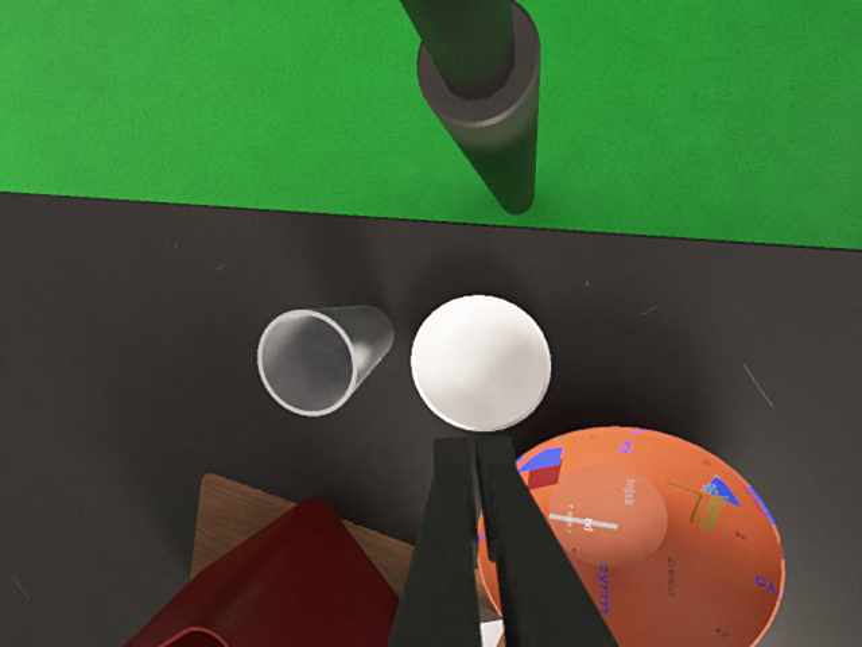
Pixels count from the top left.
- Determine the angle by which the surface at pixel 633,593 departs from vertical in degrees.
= 50
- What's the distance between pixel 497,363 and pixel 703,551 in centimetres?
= 21.0
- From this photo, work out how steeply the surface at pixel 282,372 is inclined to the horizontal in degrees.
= 84
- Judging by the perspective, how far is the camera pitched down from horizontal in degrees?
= 74
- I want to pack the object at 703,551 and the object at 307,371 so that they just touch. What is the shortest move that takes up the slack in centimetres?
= 12.2
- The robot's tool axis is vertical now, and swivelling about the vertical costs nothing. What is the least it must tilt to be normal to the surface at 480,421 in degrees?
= 51
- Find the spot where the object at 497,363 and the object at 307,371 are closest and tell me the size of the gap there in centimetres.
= 2.1
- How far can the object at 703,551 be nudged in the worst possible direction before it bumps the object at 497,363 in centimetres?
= 2.8
